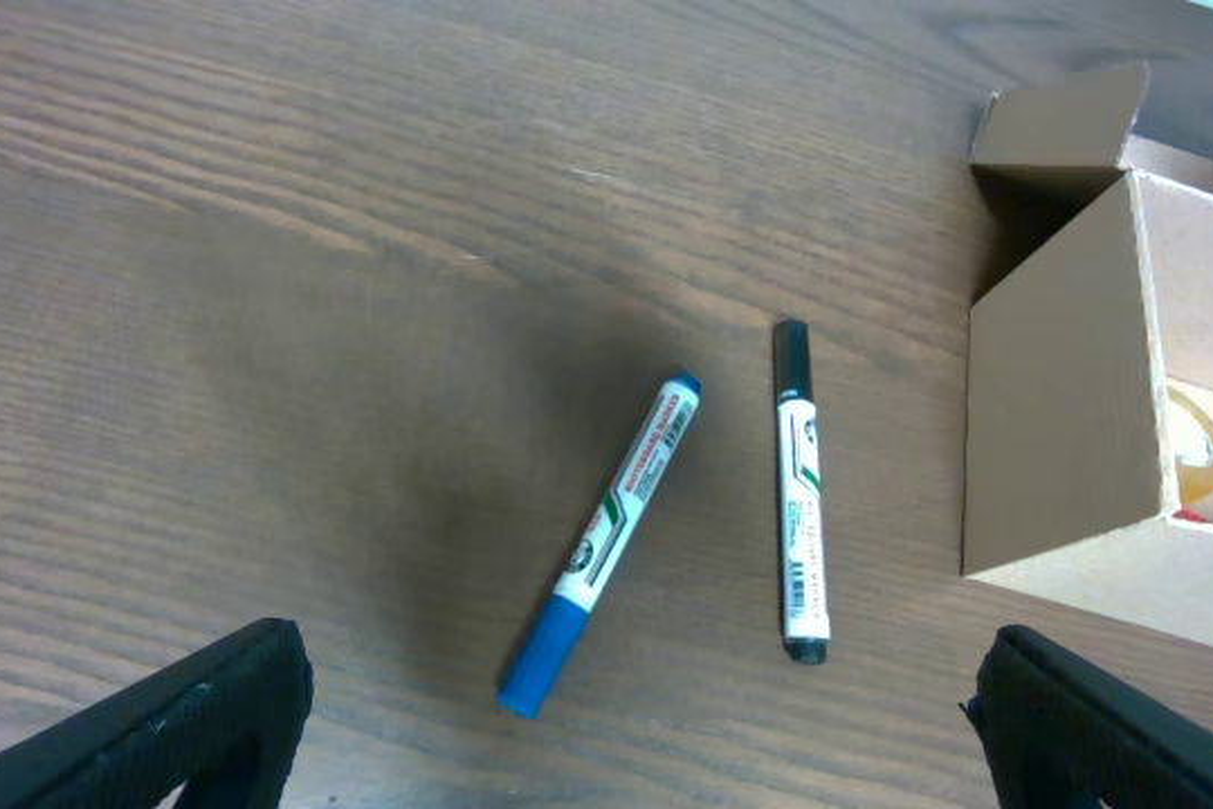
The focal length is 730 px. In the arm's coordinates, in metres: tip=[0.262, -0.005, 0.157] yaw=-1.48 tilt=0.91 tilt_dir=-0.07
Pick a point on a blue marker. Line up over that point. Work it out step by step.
Blue marker: at (560, 625)
Spot straight below the gripper: (534, 711)
Gap right in the image ≈ 0.007 m
Gap up in the image ≈ 0.026 m
Image right, in the arm's axes = (cos(yaw), sin(yaw)) = (cos(-1.48), sin(-1.48)) = (0.091, -0.996)
Image up, in the arm's axes = (-sin(yaw), cos(yaw)) = (0.996, 0.091)
Move = gap right * image right + gap up * image up = 0.007 * (0.091, -0.996) + 0.026 * (0.996, 0.091) = (0.027, -0.005) m
Target = tip + move = (0.262, -0.005) + (0.027, -0.005) = (0.289, -0.010) m
Length of the move = sqrt(0.027^2 + (-0.005)^2) = 0.027 m
Already lined up (within 0.02 m)? 0.027 >= 0.02, so no
